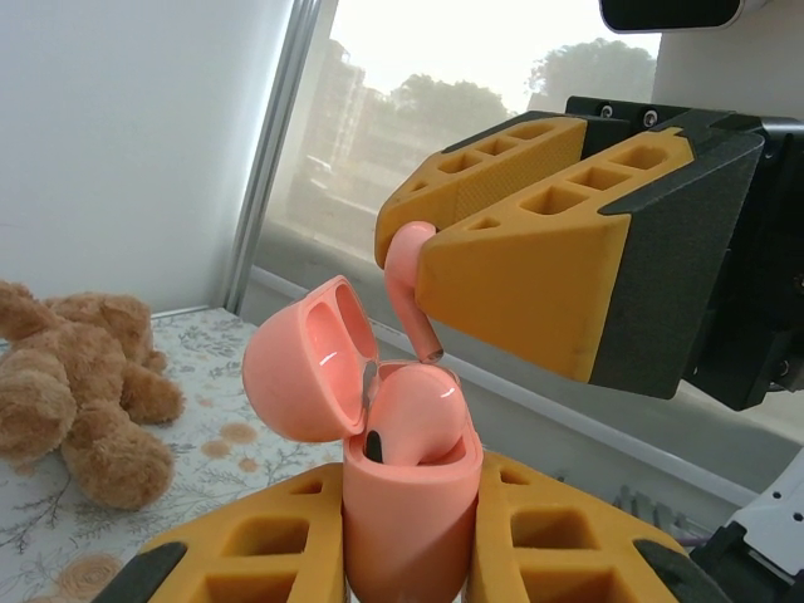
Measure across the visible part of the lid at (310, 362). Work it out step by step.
Real size: about 2.1 cm
Endpoints: (284, 308), (346, 437)
Size in the image = sqrt((346 - 284)^2 + (437 - 308)^2) = 143 px
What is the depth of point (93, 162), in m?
0.635
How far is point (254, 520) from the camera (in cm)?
6.9
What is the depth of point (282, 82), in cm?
82.0
